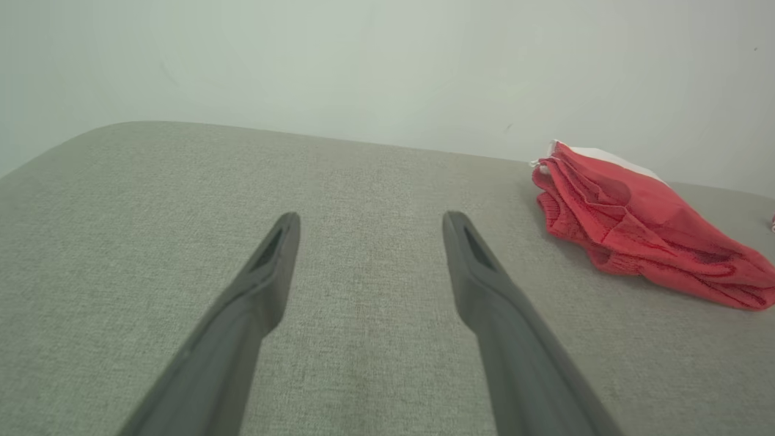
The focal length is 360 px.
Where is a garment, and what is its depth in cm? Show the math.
Pixel: (616, 211)
Edge pixels: (628, 274), (683, 200)
Size in pixels = √((683 − 628)² + (274 − 200)²) = 92 px
True size ≈ 7.0 cm
Distance from the camera = focal length × true size / size in pixels = 360 × 7.0 / 92 = 27.4 cm
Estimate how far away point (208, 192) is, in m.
0.310
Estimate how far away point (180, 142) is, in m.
0.397
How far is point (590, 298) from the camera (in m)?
0.255
